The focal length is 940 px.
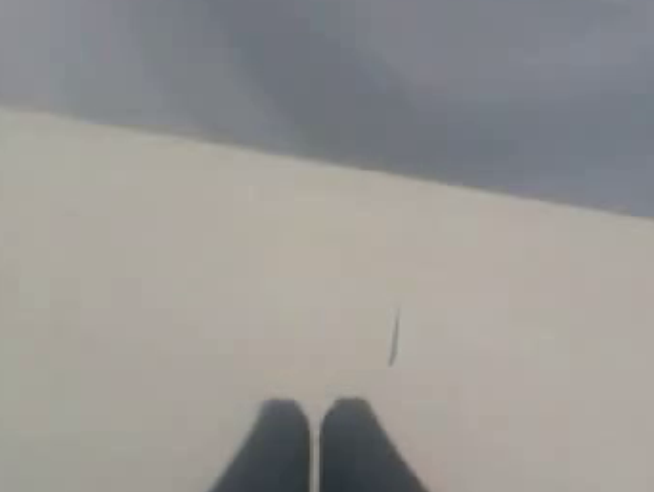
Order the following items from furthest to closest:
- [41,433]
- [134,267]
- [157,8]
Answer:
1. [157,8]
2. [134,267]
3. [41,433]

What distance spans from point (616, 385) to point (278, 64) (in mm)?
290

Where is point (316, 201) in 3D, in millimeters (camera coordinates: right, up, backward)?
(-4, 16, -335)

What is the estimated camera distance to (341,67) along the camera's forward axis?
0.541 metres

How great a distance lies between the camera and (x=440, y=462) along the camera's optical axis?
292 millimetres

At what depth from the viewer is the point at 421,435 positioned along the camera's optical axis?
29.6cm

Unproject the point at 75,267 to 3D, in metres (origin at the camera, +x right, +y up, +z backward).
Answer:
(-0.077, -0.006, -0.288)

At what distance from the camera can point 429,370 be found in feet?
1.019

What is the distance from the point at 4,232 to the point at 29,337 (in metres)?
0.037

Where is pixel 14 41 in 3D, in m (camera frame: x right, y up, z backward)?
(-0.173, 0.113, -0.522)

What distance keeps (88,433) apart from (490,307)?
147mm

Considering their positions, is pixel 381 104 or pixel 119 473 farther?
pixel 381 104

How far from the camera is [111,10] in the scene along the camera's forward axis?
506mm

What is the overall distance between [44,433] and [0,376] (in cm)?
2.1

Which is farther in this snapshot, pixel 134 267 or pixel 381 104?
pixel 381 104

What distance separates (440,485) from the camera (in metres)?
0.288

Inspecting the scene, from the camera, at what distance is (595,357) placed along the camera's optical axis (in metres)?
0.337

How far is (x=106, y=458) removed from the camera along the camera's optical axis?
0.258 m

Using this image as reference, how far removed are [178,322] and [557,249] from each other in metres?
0.154

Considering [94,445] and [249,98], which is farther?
[249,98]

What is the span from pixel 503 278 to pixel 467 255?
0.051ft

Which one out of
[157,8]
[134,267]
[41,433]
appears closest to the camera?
[41,433]

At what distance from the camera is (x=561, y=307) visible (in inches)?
13.60
